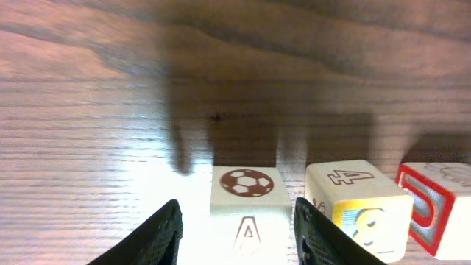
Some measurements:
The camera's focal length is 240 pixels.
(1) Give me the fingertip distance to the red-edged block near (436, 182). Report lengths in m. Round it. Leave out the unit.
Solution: 0.08
